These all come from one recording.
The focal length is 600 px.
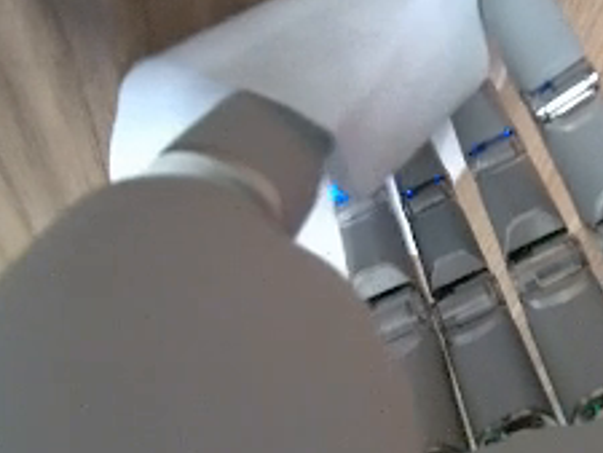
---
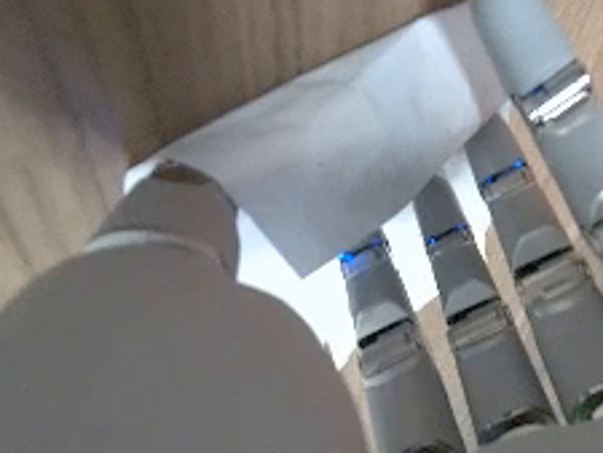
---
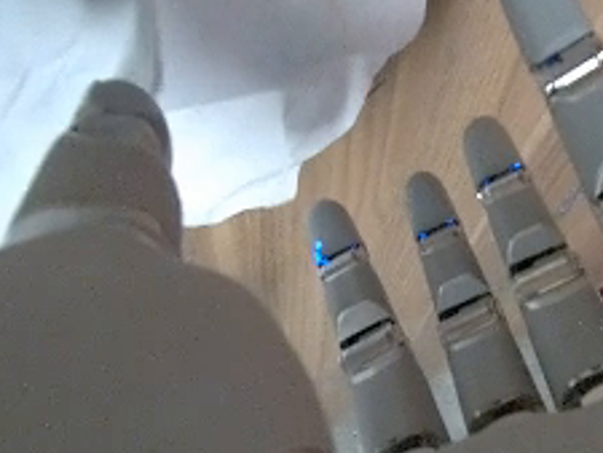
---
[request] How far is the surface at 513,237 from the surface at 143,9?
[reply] 0.093 m
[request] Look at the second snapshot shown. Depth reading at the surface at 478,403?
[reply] 0.110 m
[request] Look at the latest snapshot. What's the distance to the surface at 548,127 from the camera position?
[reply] 0.311 m
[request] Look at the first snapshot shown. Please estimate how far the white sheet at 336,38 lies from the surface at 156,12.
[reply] 0.035 m
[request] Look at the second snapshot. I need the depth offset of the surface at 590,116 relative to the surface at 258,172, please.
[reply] -0.025 m
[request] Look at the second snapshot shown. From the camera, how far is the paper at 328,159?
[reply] 0.137 m
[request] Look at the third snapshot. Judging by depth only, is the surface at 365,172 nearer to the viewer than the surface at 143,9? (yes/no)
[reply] no
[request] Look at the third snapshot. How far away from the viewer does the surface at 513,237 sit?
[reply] 0.133 m
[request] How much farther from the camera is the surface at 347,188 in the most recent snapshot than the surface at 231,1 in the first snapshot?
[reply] 0.159 m
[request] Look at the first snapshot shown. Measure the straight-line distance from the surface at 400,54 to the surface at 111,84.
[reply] 0.061 m
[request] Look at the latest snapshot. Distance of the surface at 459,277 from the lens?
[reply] 0.139 m
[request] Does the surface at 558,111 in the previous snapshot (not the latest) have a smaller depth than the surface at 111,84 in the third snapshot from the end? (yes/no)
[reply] yes
